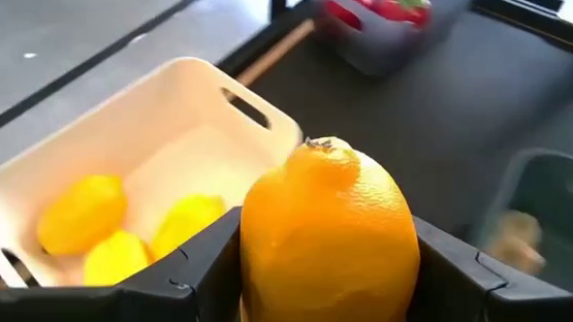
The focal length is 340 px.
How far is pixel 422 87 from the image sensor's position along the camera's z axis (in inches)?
15.37

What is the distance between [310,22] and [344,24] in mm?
79

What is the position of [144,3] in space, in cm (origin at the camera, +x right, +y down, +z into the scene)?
(-68.8, -76.0, 162.2)

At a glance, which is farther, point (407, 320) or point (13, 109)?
point (13, 109)

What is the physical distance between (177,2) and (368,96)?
1.566m

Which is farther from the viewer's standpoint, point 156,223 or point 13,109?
point 13,109

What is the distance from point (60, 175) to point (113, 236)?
6.4 centimetres

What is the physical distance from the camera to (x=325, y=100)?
37.7 cm

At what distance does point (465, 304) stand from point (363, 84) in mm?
355

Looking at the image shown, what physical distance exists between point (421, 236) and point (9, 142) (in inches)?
58.48

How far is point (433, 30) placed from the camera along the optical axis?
0.404 m

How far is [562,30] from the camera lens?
0.442m

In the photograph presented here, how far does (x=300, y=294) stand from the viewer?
73mm

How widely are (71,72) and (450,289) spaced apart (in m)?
1.629

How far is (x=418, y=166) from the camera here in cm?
33.2

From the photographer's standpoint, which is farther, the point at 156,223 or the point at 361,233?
the point at 156,223

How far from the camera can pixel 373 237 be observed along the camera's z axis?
0.073 m

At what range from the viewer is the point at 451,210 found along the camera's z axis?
30.7 cm

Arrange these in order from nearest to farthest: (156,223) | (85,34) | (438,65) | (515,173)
(515,173)
(156,223)
(438,65)
(85,34)

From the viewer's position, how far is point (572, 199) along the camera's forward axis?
0.865 ft

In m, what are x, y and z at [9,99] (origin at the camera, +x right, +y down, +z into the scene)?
(-1.066, -0.236, 1.289)

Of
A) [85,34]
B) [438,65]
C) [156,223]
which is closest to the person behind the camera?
[156,223]

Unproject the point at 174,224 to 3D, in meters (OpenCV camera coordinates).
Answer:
(-0.082, 0.047, 0.247)
